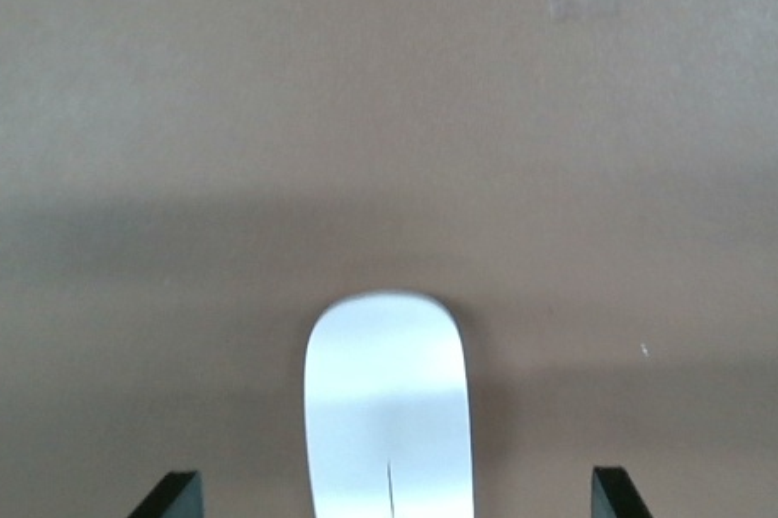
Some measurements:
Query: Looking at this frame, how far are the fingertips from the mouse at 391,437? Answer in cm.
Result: About 7.2 cm
